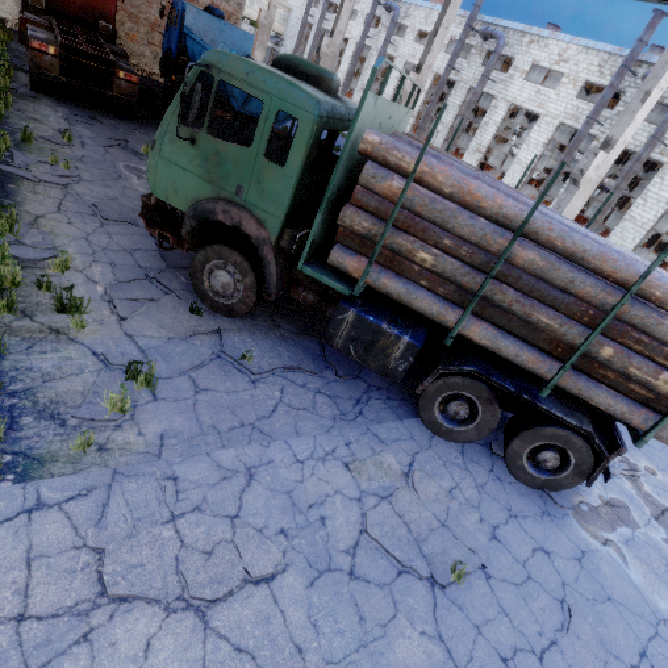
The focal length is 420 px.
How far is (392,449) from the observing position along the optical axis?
20.4 feet

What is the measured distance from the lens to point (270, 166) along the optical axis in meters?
5.92

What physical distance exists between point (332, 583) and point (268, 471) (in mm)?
1438

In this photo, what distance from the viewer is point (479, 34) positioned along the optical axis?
31797 millimetres

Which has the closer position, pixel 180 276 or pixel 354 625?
pixel 354 625

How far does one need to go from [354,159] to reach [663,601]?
762cm

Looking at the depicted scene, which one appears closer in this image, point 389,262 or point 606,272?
point 606,272

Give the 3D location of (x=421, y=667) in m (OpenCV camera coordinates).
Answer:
(0.83, 3.17, 3.88)

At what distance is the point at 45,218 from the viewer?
7.71m

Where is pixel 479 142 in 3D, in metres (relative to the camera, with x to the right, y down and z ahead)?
(11.29, -14.76, 32.73)

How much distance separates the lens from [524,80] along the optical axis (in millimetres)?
29853

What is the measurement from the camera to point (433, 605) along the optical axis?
4.43 m

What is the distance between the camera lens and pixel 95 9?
1660cm

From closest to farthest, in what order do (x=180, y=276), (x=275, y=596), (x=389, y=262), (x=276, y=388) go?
1. (x=275, y=596)
2. (x=389, y=262)
3. (x=276, y=388)
4. (x=180, y=276)

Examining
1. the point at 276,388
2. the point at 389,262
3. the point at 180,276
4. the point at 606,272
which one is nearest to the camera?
the point at 606,272

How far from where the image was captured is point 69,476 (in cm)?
415

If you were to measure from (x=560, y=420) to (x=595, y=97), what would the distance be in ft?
148

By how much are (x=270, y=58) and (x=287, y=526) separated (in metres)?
70.0

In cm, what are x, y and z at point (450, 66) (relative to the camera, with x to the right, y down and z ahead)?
(924, -2110, 3367)

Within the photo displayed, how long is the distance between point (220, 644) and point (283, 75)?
6.38 metres

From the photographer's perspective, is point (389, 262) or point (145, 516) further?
point (389, 262)

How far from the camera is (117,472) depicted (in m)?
4.36

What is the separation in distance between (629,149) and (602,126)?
7.53 ft
